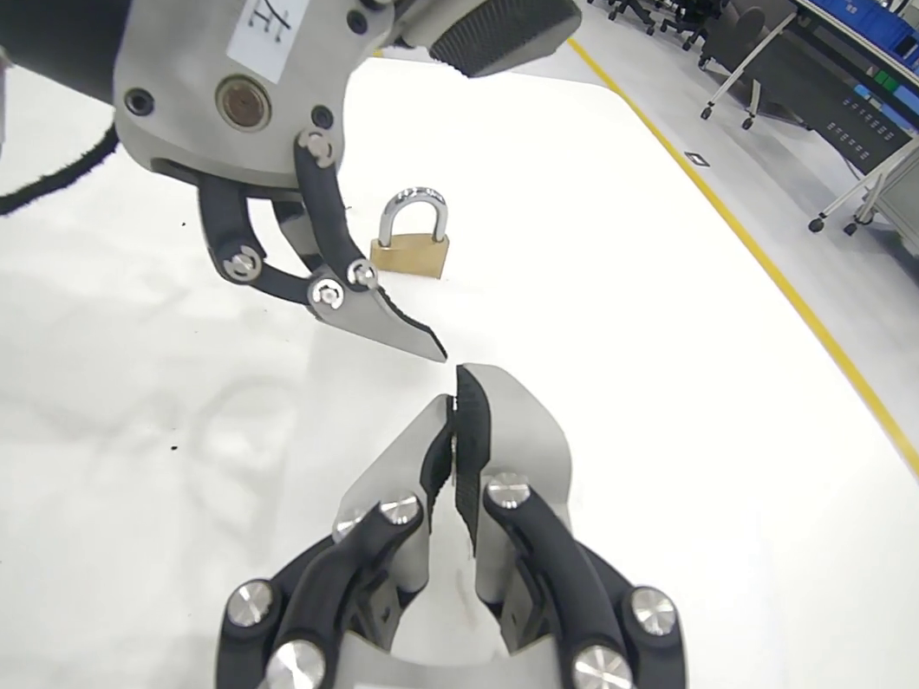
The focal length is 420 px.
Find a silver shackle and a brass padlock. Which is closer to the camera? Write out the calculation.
Silver shackle: at (414, 195), depth ≈ 21.0 cm
Brass padlock: at (418, 252), depth ≈ 23.6 cm
Comparison: 21.0 < 23.6
Answer: silver shackle
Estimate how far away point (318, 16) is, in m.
0.10
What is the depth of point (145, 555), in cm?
15.3
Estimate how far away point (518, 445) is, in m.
0.10
